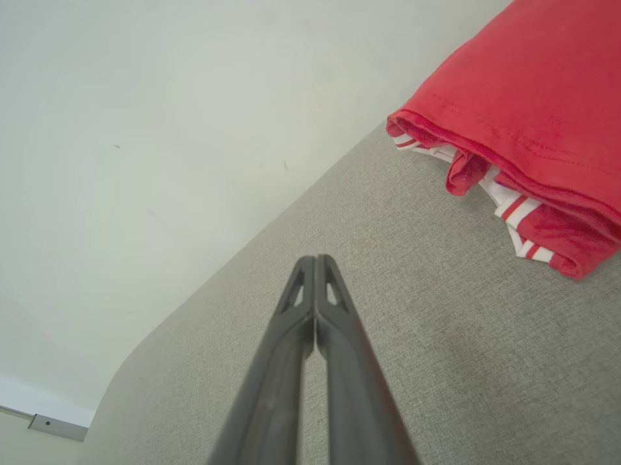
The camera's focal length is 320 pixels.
Prompt: From the camera, how far is the surface at (75, 146)? Reply in plain English.
Response: Roughly 59.7 centimetres from the viewpoint.

Prompt: For the surface at (63, 57) and the surface at (336, 211), whose distance to the camera is larger? Reply in plain English.
Response: Looks like the surface at (63, 57).

Prompt: Say whether the surface at (153, 190) sits closer to the lens than the surface at (129, 422) does.
Response: No

